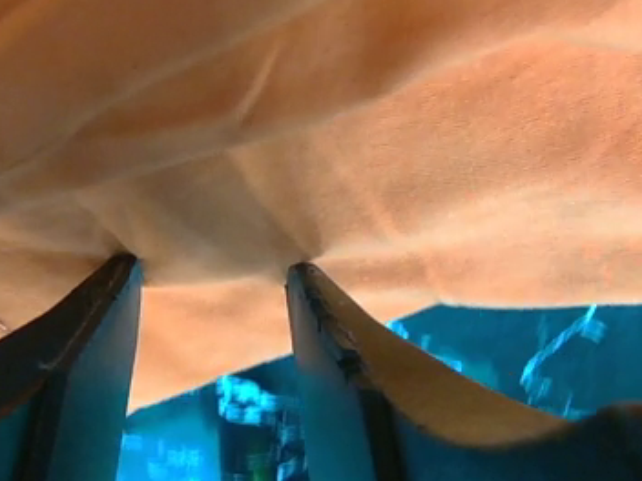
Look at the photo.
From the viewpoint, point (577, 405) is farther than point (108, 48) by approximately 0.15 m.
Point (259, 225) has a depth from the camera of 0.14 m.
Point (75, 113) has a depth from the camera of 0.10 m.
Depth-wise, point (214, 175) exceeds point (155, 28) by 0.03 m.
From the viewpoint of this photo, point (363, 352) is 0.09 m away.
